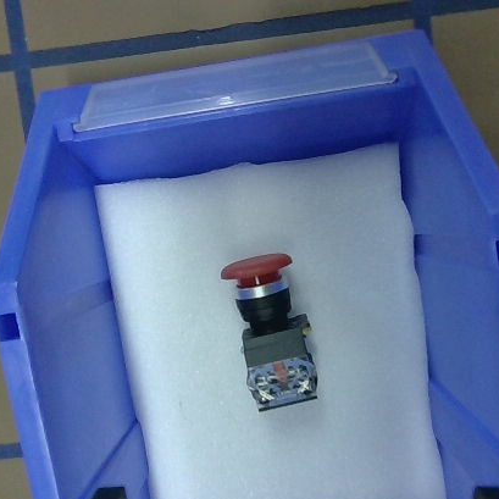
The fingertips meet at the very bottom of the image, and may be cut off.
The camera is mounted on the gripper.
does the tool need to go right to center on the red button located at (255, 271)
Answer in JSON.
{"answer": false}
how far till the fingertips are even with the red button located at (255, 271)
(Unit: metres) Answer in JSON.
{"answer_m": 0.130}
